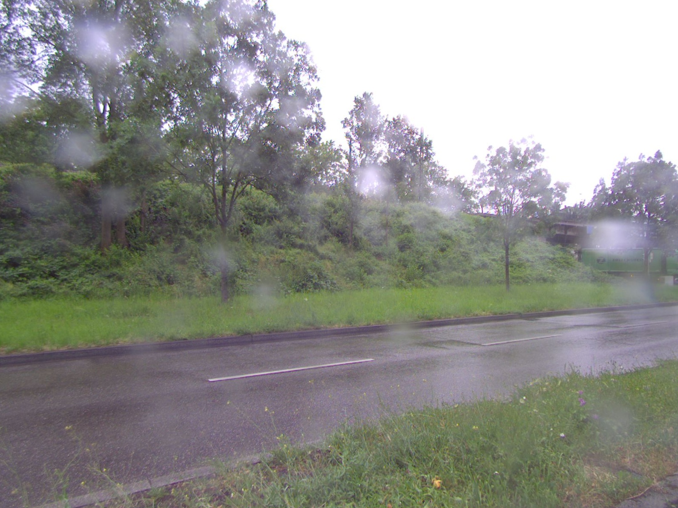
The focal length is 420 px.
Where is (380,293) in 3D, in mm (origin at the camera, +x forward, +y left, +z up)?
(16223, -1589, -1463)

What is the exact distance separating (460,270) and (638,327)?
12.7 metres

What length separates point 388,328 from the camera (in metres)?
12.0

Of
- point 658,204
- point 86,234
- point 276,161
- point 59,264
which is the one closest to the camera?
point 276,161

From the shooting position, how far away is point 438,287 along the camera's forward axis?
20.0m

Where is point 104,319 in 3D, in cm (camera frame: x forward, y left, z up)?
(999, 576, -155)

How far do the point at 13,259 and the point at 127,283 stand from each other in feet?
14.1

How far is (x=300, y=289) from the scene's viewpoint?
655 inches

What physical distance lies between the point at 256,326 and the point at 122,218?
480 inches

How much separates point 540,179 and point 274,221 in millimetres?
13331

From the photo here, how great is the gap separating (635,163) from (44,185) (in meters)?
34.6

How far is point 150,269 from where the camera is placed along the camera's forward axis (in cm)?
1559

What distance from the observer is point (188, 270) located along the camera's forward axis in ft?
52.7

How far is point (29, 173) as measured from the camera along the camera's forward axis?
60.7 ft

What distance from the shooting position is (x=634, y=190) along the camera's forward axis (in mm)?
29204

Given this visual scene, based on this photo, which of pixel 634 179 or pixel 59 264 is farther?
pixel 634 179

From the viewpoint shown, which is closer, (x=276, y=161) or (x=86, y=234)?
(x=276, y=161)

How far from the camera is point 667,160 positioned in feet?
98.1

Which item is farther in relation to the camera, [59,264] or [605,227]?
[605,227]

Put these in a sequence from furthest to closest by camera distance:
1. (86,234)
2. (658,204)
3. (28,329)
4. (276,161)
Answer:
1. (658,204)
2. (86,234)
3. (276,161)
4. (28,329)

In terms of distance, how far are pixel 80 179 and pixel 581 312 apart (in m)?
22.8

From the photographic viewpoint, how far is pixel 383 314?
12.2 metres

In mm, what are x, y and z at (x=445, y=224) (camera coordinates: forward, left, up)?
(33336, -8288, 2203)
